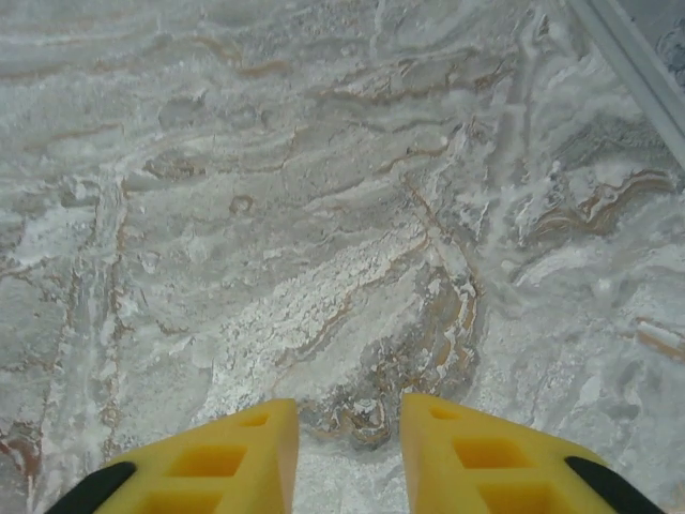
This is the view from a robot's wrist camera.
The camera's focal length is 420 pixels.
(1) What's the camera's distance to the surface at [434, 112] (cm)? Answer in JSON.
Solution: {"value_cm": 24.7}
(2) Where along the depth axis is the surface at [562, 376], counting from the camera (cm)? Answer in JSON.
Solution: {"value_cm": 20.8}
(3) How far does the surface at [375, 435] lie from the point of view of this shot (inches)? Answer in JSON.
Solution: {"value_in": 8.3}
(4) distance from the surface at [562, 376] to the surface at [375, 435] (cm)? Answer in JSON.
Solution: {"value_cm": 9.8}
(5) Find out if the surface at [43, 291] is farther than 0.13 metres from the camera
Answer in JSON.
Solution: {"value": true}
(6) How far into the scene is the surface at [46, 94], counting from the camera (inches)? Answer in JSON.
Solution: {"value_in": 10.9}
